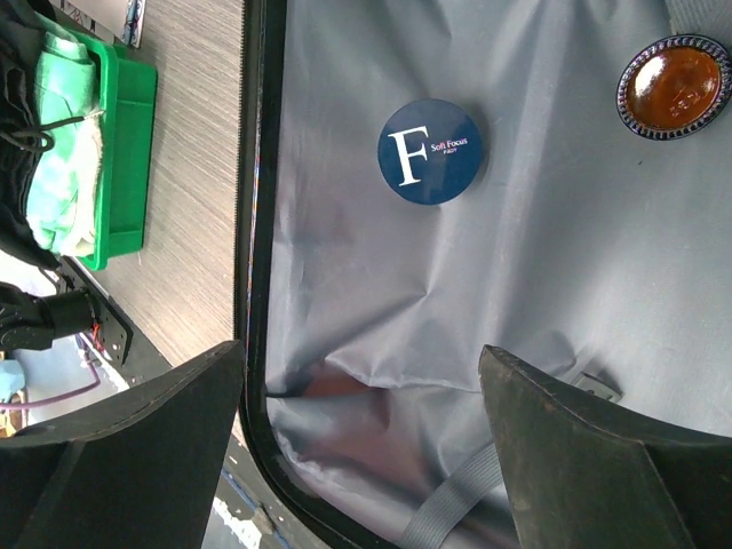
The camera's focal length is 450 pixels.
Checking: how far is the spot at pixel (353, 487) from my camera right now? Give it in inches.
It's 11.7in away.
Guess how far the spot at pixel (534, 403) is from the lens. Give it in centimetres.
8.9cm.
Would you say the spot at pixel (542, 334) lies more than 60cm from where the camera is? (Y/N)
N
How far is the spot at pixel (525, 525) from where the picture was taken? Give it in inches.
About 3.7in from the camera.
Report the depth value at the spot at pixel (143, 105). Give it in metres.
Its depth is about 0.470m.
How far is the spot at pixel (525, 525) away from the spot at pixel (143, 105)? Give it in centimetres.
They're about 51.8cm apart.
